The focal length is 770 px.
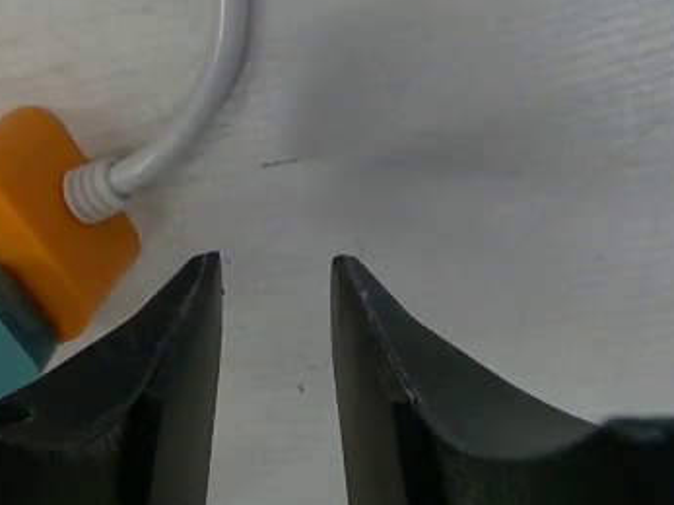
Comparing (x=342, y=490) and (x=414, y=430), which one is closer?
(x=414, y=430)

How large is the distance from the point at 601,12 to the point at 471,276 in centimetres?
6.6

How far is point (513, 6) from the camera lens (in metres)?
0.150

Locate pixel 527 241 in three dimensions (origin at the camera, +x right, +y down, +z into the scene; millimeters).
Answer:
(43, -3, 176)

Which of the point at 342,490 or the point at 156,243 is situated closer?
the point at 156,243

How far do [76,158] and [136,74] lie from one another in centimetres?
2.6

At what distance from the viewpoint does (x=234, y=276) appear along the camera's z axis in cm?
19.3

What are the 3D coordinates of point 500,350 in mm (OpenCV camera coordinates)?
(39, 23, 192)

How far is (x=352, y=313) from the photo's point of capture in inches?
4.50

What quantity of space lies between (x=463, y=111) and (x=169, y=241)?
79 millimetres

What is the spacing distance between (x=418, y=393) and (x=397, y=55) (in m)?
0.093

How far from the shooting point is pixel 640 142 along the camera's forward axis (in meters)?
0.161

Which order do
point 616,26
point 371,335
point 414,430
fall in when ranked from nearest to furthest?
point 414,430 < point 371,335 < point 616,26

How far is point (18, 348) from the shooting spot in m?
0.150

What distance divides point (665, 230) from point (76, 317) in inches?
5.07

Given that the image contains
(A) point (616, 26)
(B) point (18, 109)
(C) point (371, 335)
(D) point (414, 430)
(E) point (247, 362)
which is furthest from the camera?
(E) point (247, 362)

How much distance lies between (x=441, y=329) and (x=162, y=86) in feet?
0.292

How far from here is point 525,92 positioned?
15.9 centimetres

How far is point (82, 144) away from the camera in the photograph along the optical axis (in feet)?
0.590

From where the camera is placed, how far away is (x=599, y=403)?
19.6 centimetres

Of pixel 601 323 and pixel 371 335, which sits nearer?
pixel 371 335

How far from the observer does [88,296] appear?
0.165 metres

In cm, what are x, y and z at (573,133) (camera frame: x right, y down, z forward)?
(4.9, -2.5, 16.2)
